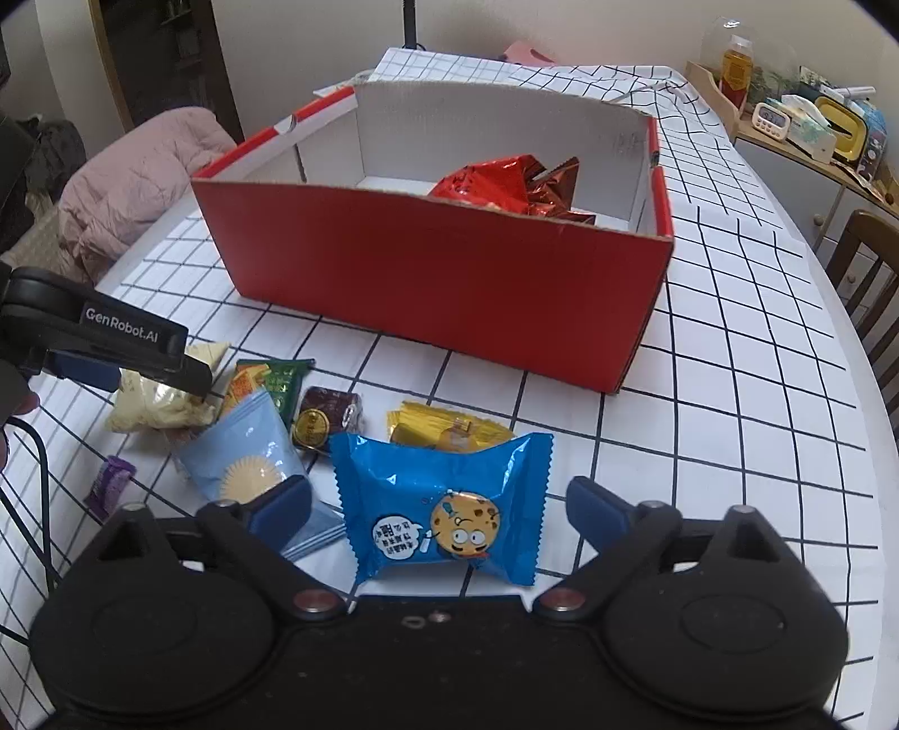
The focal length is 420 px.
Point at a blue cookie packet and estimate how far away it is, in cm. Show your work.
Pixel: (413, 505)
Endpoints: (343, 509), (543, 509)
Apparent span = 543 − 343 = 200 px
Physical span ≈ 7.7 cm
Distance from the camera = focal length × physical span / apparent span = 420 × 7.7 / 200 = 16.2 cm
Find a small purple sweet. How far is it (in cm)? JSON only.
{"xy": [113, 475], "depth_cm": 20.1}
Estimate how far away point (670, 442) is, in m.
0.207
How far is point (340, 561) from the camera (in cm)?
18.0
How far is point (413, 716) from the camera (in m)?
0.036
